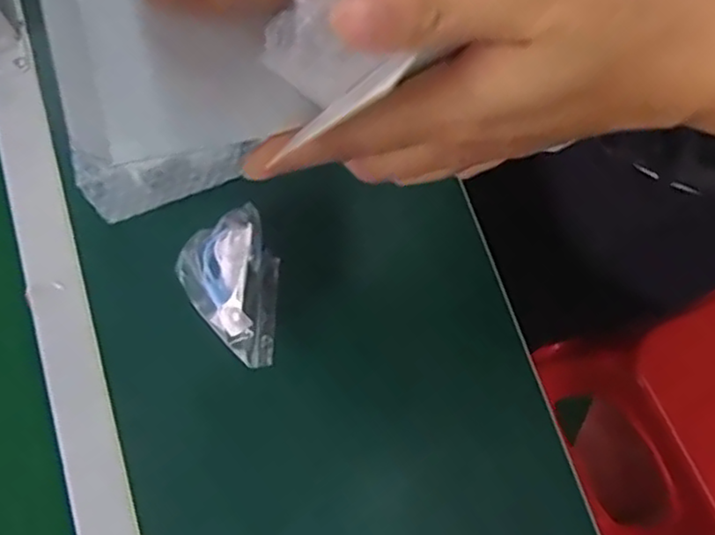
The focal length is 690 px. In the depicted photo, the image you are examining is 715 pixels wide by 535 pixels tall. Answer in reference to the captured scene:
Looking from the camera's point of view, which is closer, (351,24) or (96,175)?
(351,24)

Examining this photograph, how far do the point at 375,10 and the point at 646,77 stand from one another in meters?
0.082

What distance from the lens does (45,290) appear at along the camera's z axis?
1.677 feet

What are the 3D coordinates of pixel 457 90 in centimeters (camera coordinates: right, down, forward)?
(3.0, -5.3, 20.8)

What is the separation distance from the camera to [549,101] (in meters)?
0.207

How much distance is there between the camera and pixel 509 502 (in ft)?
1.926

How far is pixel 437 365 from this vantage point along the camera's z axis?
644mm

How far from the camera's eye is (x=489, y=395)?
0.634m

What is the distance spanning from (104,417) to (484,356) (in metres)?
0.336

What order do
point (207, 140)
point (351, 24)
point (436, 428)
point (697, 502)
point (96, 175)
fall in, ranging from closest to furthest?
point (351, 24), point (207, 140), point (96, 175), point (436, 428), point (697, 502)

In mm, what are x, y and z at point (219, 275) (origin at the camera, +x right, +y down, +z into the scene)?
(-99, 6, 500)

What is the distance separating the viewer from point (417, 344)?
649mm

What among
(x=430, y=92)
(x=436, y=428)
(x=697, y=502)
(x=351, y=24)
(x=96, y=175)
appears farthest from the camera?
(x=697, y=502)

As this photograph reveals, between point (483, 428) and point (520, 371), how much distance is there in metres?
0.063

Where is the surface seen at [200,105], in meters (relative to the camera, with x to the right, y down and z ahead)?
(-0.057, -0.059, 0.251)

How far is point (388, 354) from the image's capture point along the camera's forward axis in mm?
645

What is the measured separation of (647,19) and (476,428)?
48.1cm

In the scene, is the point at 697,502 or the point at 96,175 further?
the point at 697,502

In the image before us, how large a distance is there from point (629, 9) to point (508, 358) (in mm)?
483

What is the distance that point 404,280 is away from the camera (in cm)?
65.8

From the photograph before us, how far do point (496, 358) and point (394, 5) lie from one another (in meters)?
0.498

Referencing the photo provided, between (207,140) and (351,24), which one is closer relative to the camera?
(351,24)

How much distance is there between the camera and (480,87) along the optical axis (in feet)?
0.676
